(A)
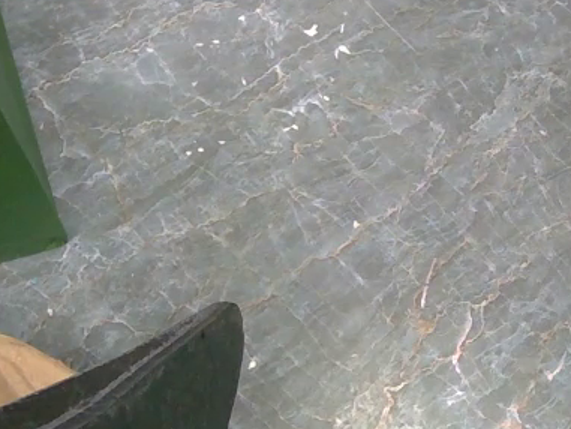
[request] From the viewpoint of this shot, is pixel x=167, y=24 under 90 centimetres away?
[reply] Yes.
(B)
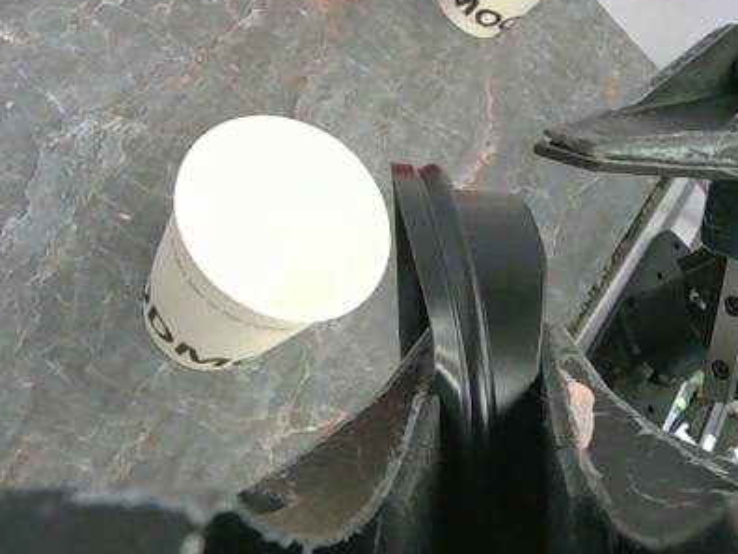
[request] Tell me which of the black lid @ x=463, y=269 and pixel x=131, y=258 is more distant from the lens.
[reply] pixel x=131, y=258
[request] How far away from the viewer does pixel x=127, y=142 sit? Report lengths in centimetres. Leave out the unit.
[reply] 43.3
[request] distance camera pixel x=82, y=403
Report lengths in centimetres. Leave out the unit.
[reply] 37.6
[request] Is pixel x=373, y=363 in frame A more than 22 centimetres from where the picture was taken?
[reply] Yes.
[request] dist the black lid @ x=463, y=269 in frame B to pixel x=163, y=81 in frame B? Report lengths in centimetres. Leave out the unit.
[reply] 37.6
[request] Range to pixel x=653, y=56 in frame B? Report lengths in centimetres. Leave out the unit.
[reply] 70.2
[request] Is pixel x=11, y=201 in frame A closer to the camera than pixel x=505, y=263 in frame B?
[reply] No.
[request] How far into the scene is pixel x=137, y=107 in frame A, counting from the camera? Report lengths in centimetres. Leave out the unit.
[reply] 41.7
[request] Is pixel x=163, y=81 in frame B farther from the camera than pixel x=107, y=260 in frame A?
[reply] Yes.
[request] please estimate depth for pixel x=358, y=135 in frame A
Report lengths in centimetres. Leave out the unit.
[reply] 43.5
